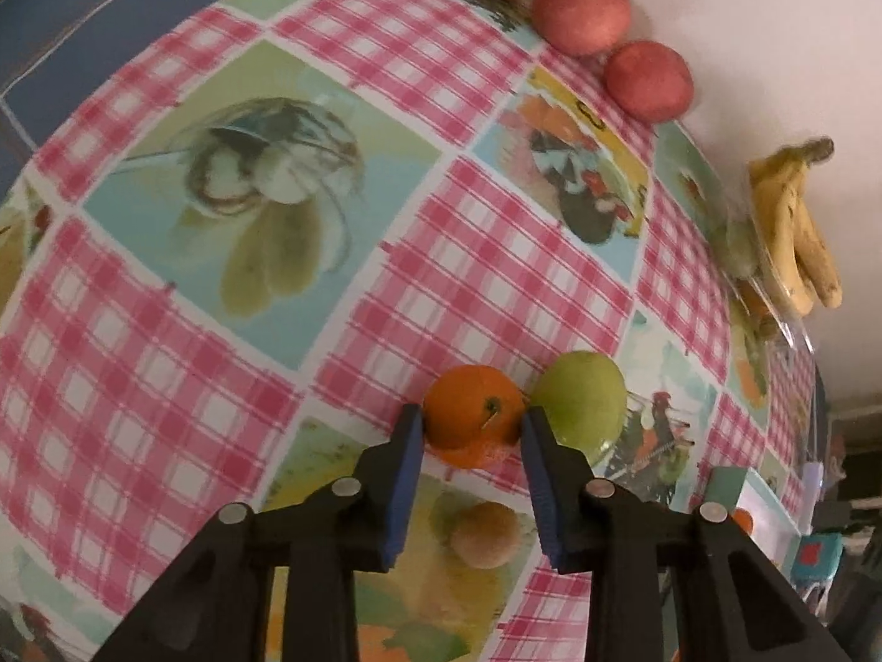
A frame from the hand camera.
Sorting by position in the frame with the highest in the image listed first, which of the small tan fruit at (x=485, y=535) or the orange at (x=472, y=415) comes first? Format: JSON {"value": "the orange"}
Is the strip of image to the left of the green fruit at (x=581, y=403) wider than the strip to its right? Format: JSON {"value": "yes"}
